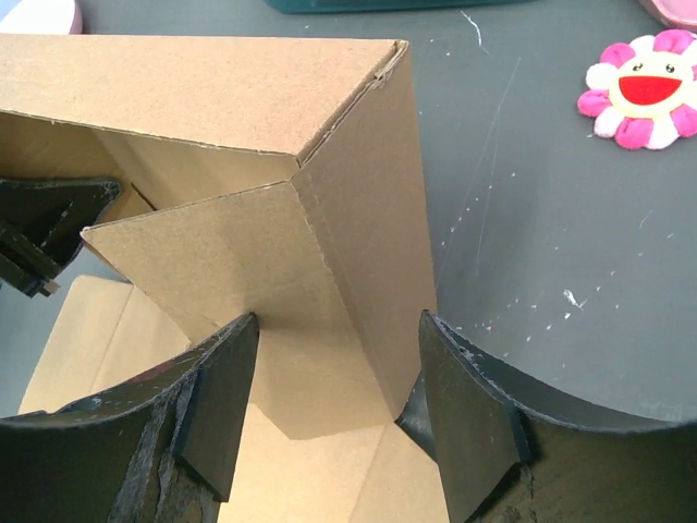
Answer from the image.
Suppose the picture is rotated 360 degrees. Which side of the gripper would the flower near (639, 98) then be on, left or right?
right
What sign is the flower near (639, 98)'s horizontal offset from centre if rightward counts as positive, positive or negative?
positive
